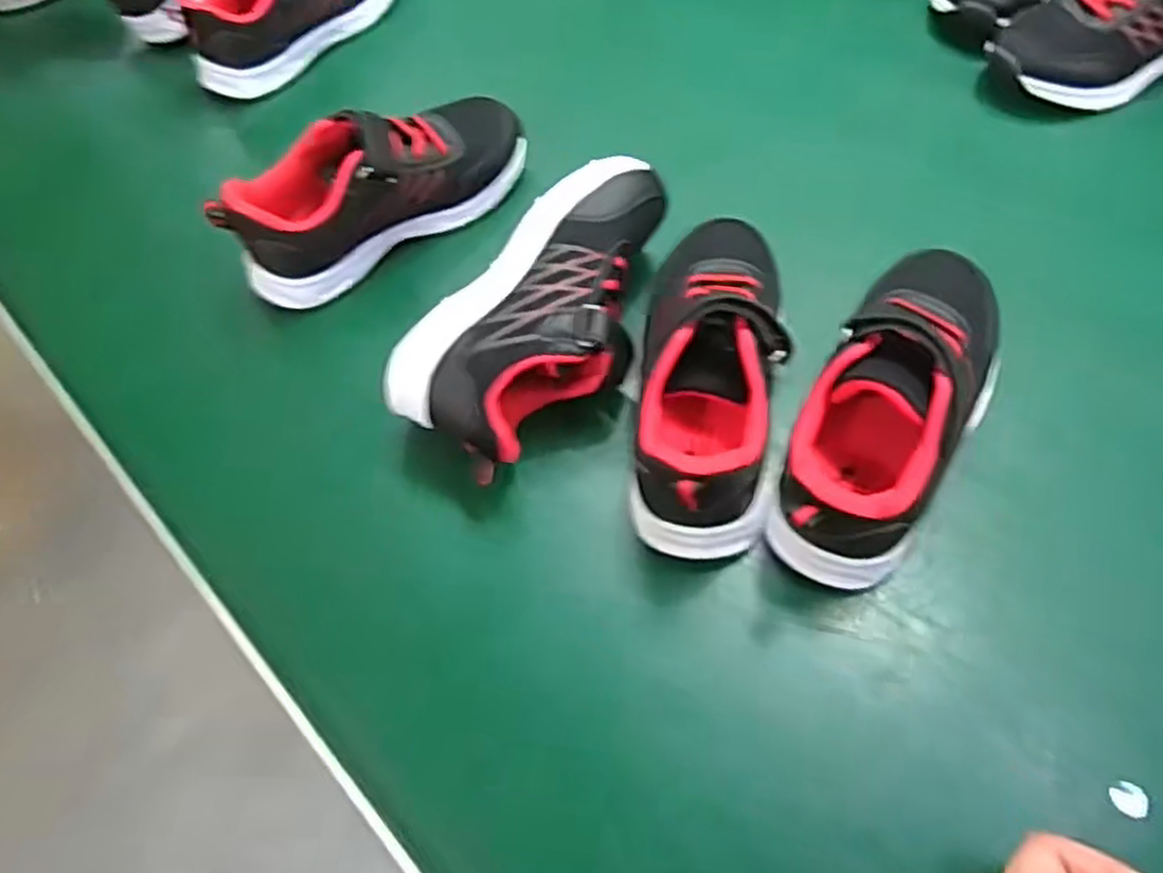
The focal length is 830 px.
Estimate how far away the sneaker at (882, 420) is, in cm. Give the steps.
Opposite edges: (972, 261), (804, 579)
Physical span across the view: about 17.7 cm
Span in the image = sqrt((972 - 804)^2 + (579 - 261)^2) = 360 px
Distance from the camera = focal length * physical span / span in the image = 830 * 17.7 / 360 = 40.8 cm
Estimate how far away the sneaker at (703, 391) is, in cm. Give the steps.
Opposite edges: (735, 219), (687, 561)
Physical span across the view: about 17.7 cm
Span in the image = sqrt((735 - 687)^2 + (561 - 219)^2) = 345 px
Distance from the camera = focal length * physical span / span in the image = 830 * 17.7 / 345 = 42.6 cm
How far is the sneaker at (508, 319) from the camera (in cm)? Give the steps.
Opposite edges: (658, 176), (415, 426)
Physical span across the view: about 18.7 cm
Span in the image = sqrt((658 - 415)^2 + (426 - 176)^2) = 349 px
Distance from the camera = focal length * physical span / span in the image = 830 * 18.7 / 349 = 44.5 cm
